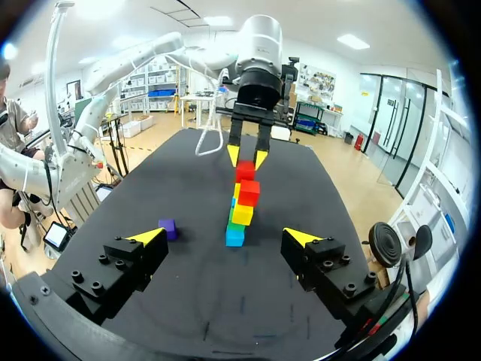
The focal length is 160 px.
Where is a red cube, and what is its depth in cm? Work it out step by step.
Position in the image: (249, 192)
Edges: (247, 206), (251, 180)
Size in the image = √((251 − 247)² + (206 − 180)²) = 26 px
Physical size ≈ 4.0 cm
Distance = focal length × physical size / size in the image = 160 × 4.0 / 26 = 24.6 cm
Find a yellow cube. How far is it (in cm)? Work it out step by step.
Position in the image: (243, 214)
Edges: (233, 212), (252, 217)
Size in the image = √((252 − 233)² + (217 − 212)²) = 20 px
Physical size ≈ 3.1 cm
Distance = focal length × physical size / size in the image = 160 × 3.1 / 20 = 24.8 cm
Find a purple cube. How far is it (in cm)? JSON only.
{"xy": [164, 223], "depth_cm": 27.1}
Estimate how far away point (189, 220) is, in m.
0.322
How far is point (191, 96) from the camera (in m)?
2.203
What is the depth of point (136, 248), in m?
0.061
